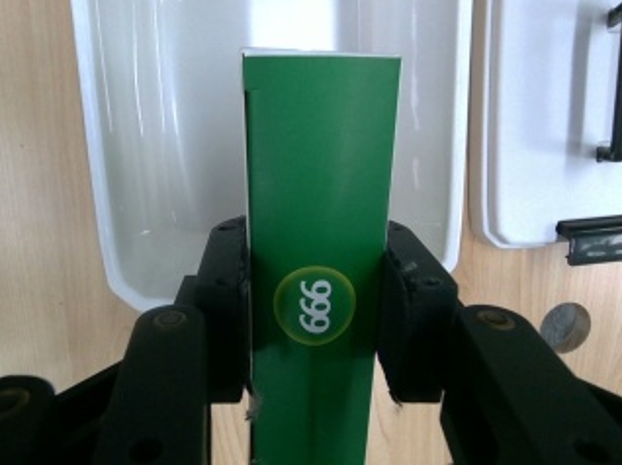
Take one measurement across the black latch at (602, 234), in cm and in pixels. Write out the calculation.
Physical size ≈ 3.4 cm
Endpoints: (601, 217), (605, 260)
Size in the image = √((605 - 601)² + (260 - 217)²) = 43 px
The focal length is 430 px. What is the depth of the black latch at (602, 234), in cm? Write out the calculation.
Depth = focal length × physical size / size in the image = 430 × 3.4 / 43 = 34.0 cm
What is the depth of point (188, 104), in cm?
31.3
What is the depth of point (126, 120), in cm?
30.5
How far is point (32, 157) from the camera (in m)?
0.311
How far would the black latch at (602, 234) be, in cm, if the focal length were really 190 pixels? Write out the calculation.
Depth = focal length × physical size / size in the image = 190 × 3.4 / 43 = 15.0 cm
